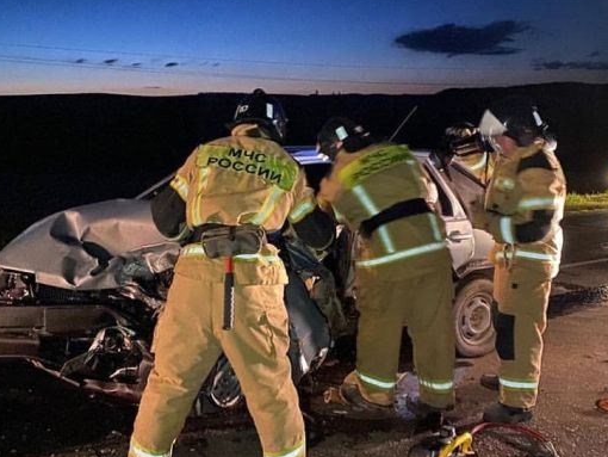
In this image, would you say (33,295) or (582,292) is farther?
(582,292)

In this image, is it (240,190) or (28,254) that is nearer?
(240,190)

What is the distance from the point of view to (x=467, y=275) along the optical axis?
5603mm

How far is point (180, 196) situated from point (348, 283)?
5.49ft

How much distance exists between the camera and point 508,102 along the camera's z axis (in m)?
4.48

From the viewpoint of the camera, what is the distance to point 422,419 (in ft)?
14.6

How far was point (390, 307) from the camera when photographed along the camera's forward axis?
4.23 meters

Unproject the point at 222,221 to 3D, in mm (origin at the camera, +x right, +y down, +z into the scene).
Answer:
(-370, -33, 3302)

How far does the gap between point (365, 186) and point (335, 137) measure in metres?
0.36

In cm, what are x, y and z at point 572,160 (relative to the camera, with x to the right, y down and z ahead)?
(1776, -449, 4809)

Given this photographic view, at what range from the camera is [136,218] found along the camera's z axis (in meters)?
4.48

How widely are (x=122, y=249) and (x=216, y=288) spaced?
1.27 metres

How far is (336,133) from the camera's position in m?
4.25

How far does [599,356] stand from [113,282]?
3.88m

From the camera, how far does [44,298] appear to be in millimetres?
4236

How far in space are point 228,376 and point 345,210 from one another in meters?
1.14

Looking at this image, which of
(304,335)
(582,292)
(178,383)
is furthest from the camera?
(582,292)

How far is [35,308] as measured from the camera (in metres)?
4.06

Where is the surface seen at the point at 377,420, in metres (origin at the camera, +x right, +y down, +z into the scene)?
(0.44, 1.16, 4.45)

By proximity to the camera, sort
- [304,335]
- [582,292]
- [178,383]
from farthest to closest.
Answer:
[582,292]
[304,335]
[178,383]

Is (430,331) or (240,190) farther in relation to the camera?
(430,331)

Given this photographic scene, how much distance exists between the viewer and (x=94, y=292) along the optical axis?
166 inches

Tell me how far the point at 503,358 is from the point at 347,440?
1077mm
